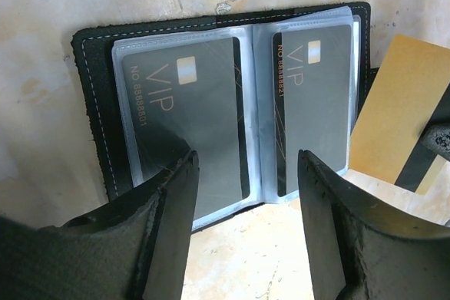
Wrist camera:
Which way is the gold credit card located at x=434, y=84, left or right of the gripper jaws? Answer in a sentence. Pretty sure it's right.
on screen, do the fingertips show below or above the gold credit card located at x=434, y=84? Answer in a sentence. In the picture, the fingertips are below the gold credit card located at x=434, y=84.
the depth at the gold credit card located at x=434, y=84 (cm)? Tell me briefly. About 17 cm.
